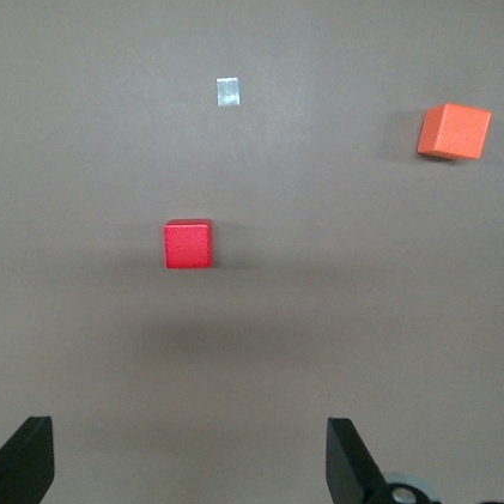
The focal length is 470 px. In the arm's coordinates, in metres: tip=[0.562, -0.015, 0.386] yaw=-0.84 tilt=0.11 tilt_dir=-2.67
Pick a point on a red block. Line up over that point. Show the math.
Red block: at (188, 244)
Where the gripper would land: (221, 240)
Error right in the image ≈ -0.034 m
Error up in the image ≈ 0.005 m
Image right, in the arm's axes = (cos(yaw), sin(yaw)) = (cos(-0.84), sin(-0.84)) = (0.667, -0.745)
Image up, in the arm's axes = (-sin(yaw), cos(yaw)) = (0.745, 0.667)
Move = error right × image right + error up × image up = -0.034 × (0.667, -0.745) + 0.005 × (0.745, 0.667) = (-0.019, 0.029) m
New position = tip + move = (0.562, -0.015) + (-0.019, 0.029) = (0.543, 0.014) m
Length of the move = √((-0.019)² + 0.029²) = 0.035 m
Lined up before the move (within 0.02 m)? 0.035 ≥ 0.02, so no
